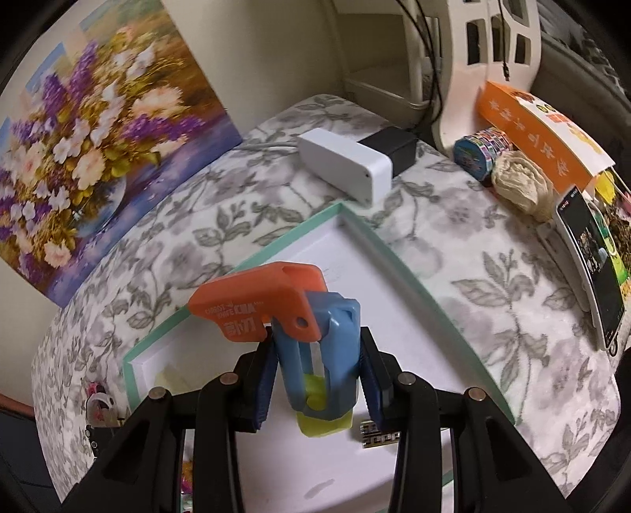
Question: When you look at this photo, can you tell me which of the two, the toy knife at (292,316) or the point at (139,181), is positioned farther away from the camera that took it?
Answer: the point at (139,181)

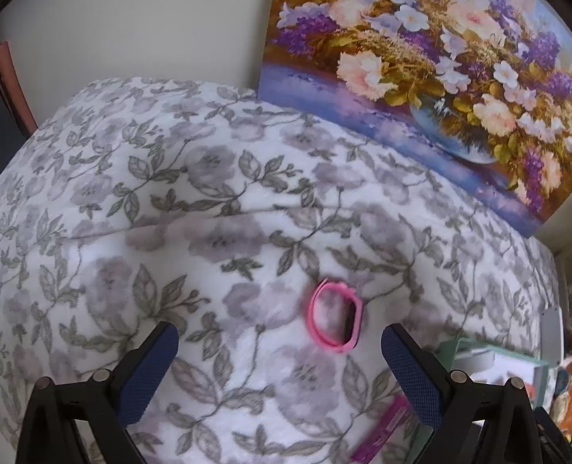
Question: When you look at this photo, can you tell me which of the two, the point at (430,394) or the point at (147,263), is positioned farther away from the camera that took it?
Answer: the point at (147,263)

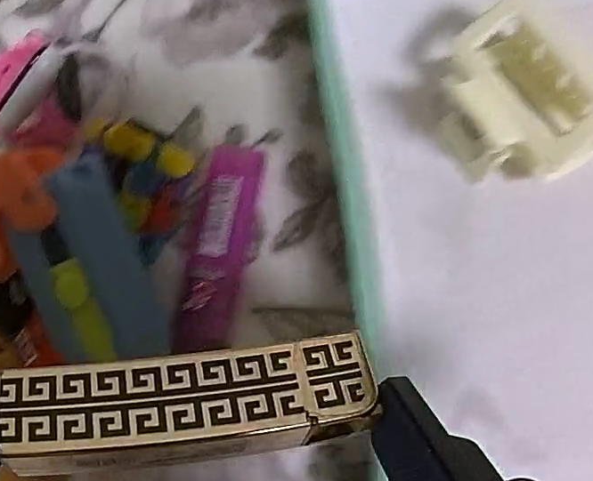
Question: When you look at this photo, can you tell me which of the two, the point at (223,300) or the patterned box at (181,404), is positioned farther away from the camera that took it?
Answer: the point at (223,300)

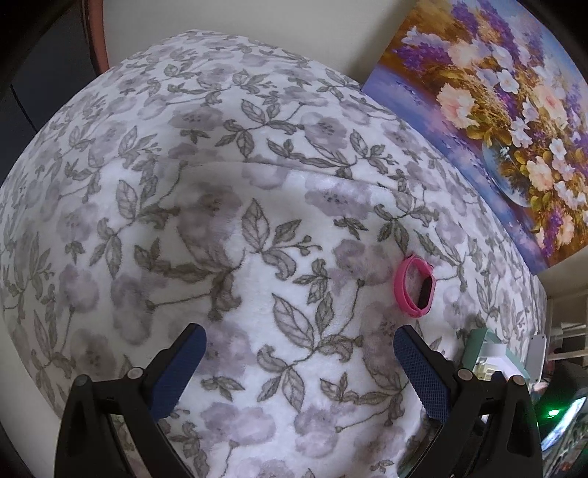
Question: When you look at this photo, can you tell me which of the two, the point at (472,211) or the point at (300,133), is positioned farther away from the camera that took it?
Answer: the point at (472,211)

